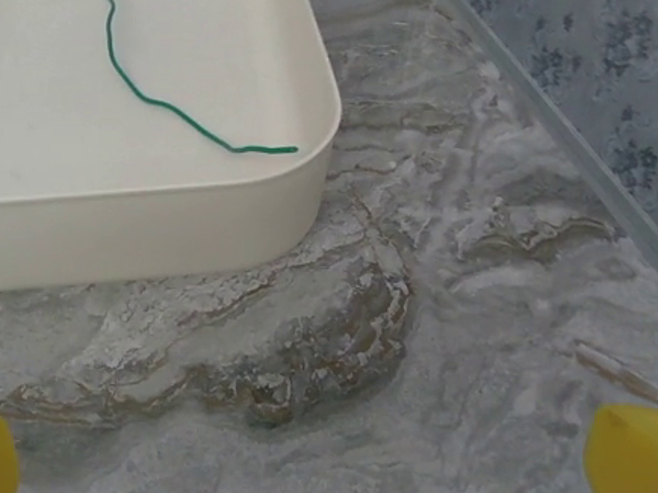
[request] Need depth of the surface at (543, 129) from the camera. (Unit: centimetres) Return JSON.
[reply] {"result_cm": 38.5}
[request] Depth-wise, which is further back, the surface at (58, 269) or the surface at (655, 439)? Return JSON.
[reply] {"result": "surface at (58, 269)"}
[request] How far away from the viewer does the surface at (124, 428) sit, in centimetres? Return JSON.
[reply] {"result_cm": 24.3}
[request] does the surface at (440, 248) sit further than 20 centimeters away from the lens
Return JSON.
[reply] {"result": true}
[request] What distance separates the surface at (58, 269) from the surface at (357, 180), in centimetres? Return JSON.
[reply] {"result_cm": 16.8}
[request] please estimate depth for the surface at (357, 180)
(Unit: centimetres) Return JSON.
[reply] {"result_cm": 34.2}
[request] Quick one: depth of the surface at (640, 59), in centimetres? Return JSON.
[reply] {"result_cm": 39.0}
